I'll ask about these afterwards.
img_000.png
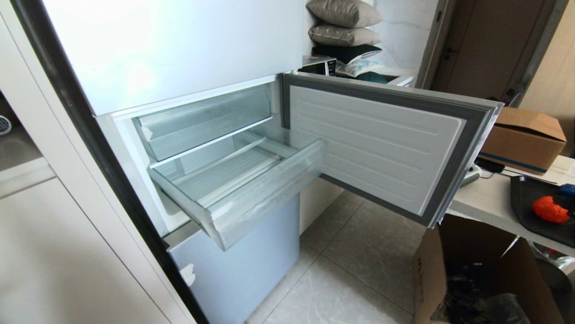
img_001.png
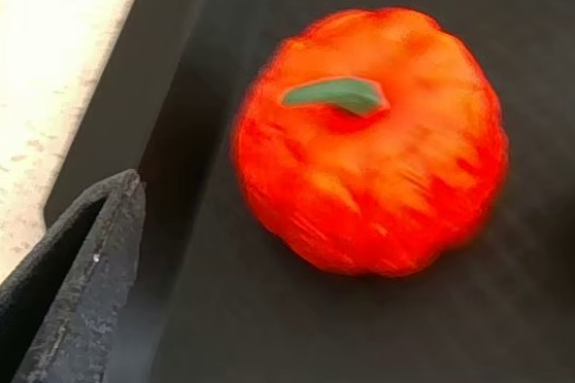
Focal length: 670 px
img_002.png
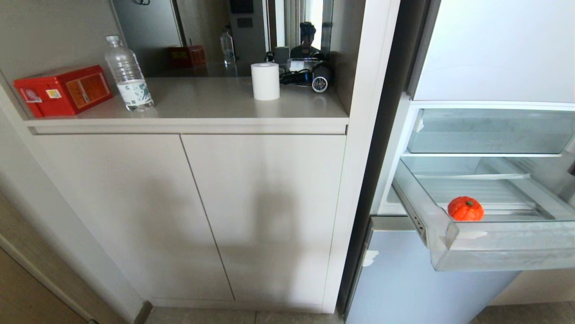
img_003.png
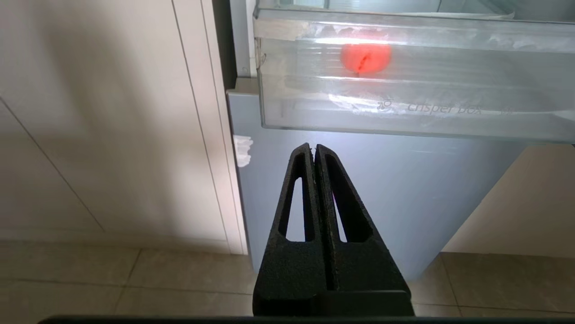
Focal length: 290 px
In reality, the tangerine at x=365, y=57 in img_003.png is thirty-four millimetres wide.
